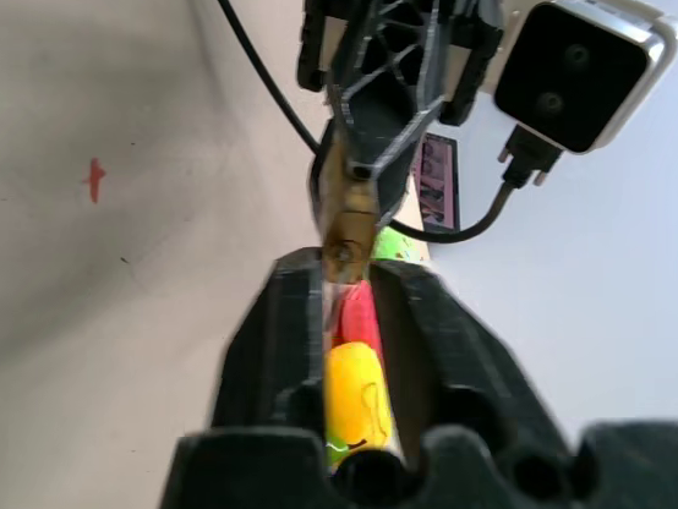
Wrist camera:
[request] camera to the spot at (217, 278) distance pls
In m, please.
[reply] 0.246 m
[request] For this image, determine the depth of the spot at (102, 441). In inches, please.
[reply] 6.9 in
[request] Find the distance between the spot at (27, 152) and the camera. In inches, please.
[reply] 5.6 in
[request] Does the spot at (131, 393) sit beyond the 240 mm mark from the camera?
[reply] no
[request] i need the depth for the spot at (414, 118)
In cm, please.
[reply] 9.8 cm
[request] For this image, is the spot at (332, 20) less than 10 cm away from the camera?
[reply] no
